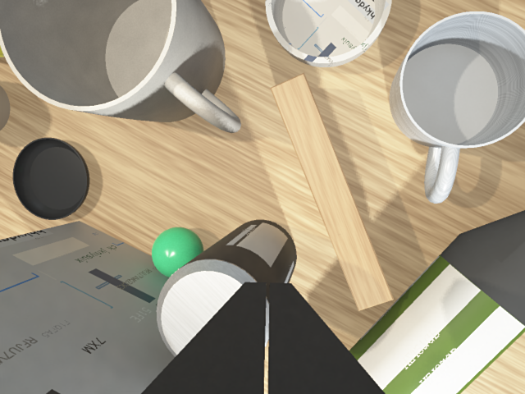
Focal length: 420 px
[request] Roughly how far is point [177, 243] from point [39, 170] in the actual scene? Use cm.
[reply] 14 cm
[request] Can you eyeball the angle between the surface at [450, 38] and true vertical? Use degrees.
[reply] 2 degrees
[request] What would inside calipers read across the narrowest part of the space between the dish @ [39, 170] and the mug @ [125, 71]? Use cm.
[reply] 5 cm
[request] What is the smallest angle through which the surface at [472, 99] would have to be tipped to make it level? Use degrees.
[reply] 0 degrees
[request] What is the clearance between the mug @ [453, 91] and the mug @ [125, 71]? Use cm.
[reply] 9 cm
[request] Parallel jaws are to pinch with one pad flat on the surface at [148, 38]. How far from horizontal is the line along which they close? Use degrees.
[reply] 90 degrees
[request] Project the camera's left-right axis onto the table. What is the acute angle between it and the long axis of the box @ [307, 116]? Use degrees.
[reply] 68 degrees
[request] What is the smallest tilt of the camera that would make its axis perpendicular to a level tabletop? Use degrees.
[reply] 11 degrees
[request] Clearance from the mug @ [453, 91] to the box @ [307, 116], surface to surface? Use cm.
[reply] 4 cm
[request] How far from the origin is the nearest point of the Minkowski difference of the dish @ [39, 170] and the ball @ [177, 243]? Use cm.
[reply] 7 cm
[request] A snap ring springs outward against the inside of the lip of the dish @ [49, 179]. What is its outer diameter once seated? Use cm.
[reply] 6 cm
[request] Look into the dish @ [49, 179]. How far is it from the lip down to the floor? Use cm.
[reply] 1 cm
